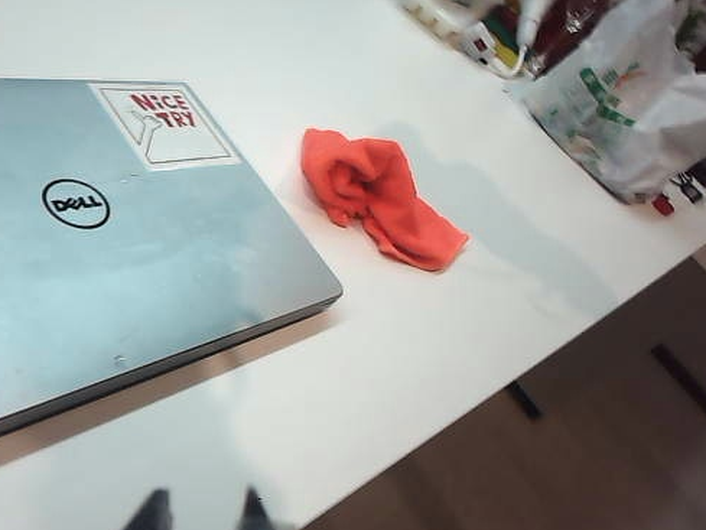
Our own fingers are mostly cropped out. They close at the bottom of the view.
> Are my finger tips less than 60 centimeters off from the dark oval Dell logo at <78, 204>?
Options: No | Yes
Yes
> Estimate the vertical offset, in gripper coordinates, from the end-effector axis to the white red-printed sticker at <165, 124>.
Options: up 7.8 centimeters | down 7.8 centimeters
down 7.8 centimeters
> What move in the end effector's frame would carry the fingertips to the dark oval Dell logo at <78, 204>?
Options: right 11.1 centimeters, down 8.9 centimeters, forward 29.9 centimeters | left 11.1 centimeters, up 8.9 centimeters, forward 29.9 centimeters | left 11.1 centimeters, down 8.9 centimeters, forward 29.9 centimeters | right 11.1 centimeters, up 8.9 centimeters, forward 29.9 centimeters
left 11.1 centimeters, down 8.9 centimeters, forward 29.9 centimeters
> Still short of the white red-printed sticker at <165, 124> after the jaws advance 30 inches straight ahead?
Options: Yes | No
No
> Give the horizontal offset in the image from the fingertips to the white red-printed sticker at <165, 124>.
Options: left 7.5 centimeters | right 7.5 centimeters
left 7.5 centimeters
